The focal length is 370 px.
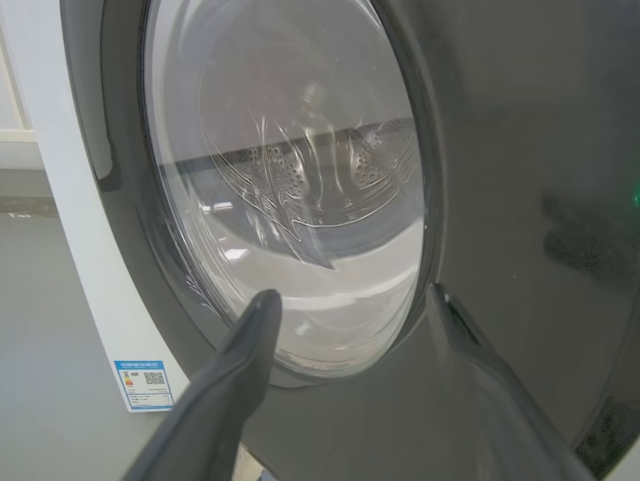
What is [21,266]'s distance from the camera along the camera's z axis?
98.6 cm

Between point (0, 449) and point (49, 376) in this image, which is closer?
point (0, 449)

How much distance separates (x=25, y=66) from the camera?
0.360 metres

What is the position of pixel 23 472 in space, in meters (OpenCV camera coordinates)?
(-0.402, 0.315, 0.537)

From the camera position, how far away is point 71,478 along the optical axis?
0.531 metres

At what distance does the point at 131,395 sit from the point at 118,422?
0.223 feet

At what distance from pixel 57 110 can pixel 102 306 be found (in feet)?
0.791

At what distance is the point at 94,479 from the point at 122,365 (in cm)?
15.1

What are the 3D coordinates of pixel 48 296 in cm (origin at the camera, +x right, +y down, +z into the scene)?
(-59.9, 12.4, 88.5)

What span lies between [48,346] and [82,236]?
0.436m

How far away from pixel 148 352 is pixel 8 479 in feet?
0.812

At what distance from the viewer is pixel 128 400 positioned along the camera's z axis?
0.586 metres

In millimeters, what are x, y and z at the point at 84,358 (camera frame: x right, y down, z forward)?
(-426, 215, 724)

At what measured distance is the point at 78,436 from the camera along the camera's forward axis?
0.587m

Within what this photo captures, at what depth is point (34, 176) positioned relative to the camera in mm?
1336

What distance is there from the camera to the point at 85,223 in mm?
442

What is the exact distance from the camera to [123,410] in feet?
2.052

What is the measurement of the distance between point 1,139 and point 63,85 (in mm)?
1125

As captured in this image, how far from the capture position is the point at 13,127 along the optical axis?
1.201 metres
